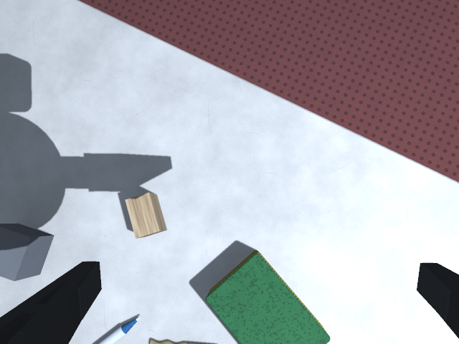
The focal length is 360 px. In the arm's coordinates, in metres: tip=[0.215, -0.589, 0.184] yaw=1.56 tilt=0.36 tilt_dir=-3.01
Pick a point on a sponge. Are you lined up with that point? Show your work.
Sponge: pixel (263, 307)
Spot straight below the gripper: (252, 238)
Offset right in the image ≈ 0.009 m
Offset up in the image ≈ -0.056 m
Image right, in the arm's axes = (cos(yaw), sin(yaw)) = (cos(1.56), sin(1.56)) = (0.011, 1.000)
Image up, in the arm's axes = (-sin(yaw), cos(yaw)) = (-1.000, 0.011)
Move = offset right × image right + offset up × image up = 0.009 × (0.011, 1.000) + (-0.056) × (-1.000, 0.011) = (0.056, 0.008) m
New position = tip + move = (0.215, -0.589) + (0.056, 0.008) = (0.271, -0.581) m
Length of the move = √(0.056² + 0.008²) = 0.057 m
Lined up (within 0.02 m)? 0.057 ≥ 0.02, so no
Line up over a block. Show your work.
Block: pixel (145, 215)
Spot straight below the gripper: (252, 238)
Offset right in the image ≈ -0.097 m
Offset up in the image ≈ 0.022 m
Image right, in the arm's axes = (cos(yaw), sin(yaw)) = (cos(1.56), sin(1.56)) = (0.011, 1.000)
Image up, in the arm's axes = (-sin(yaw), cos(yaw)) = (-1.000, 0.011)
Move = offset right × image right + offset up × image up = -0.097 × (0.011, 1.000) + 0.022 × (-1.000, 0.011) = (-0.023, -0.097) m
New position = tip + move = (0.215, -0.589) + (-0.023, -0.097) = (0.192, -0.686) m
Length of the move = √((-0.023)² + (-0.097)²) = 0.100 m
Lined up before moving (within 0.02 m)? 0.100 ≥ 0.02, so no
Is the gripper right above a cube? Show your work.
Cube: pixel (22, 251)
Spot straight below the gripper: (252, 238)
Offset right in the image ≈ -0.205 m
Offset up in the image ≈ -0.010 m
Image right, in the arm's axes = (cos(yaw), sin(yaw)) = (cos(1.56), sin(1.56)) = (0.011, 1.000)
Image up, in the arm's axes = (-sin(yaw), cos(yaw)) = (-1.000, 0.011)
Move = offset right × image right + offset up × image up = -0.205 × (0.011, 1.000) + (-0.010) × (-1.000, 0.011) = (0.008, -0.205) m
New position = tip + move = (0.215, -0.589) + (0.008, -0.205) = (0.223, -0.794) m
Length of the move = √(0.008² + (-0.205)²) = 0.205 m
Lined up (within 0.02 m)? 0.205 ≥ 0.02, so no
